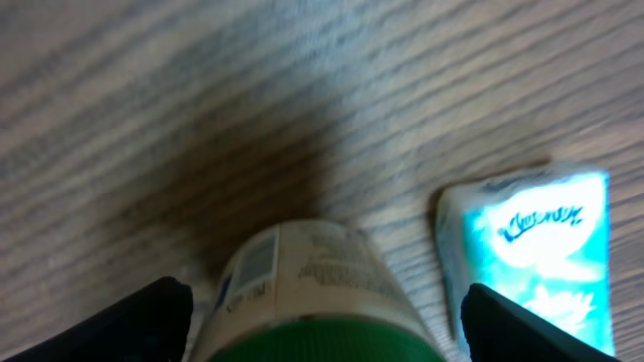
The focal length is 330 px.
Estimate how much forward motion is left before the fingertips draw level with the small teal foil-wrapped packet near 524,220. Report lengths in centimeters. 1.9 cm
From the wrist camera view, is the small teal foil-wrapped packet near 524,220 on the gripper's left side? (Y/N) N
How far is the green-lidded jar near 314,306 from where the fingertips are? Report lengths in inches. 1.2 in
